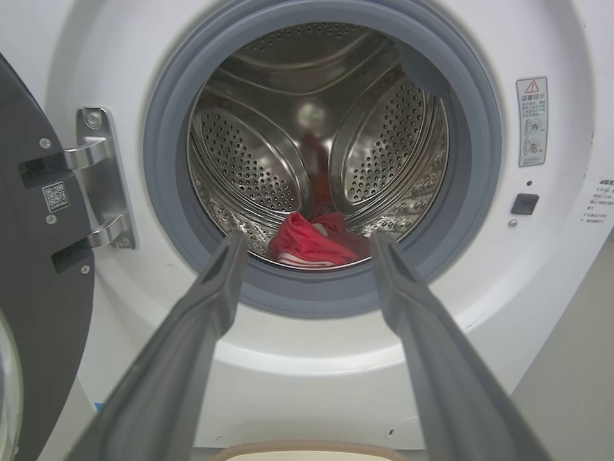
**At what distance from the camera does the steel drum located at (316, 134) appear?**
66.5 cm

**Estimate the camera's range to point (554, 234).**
31.9 cm

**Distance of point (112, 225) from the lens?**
30.8 cm

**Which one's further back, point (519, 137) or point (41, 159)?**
Point (519, 137)

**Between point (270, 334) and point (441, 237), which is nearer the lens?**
Point (441, 237)

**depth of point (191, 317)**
7.9 cm

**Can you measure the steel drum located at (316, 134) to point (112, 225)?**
45.8 cm

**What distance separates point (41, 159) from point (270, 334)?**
30.0 cm

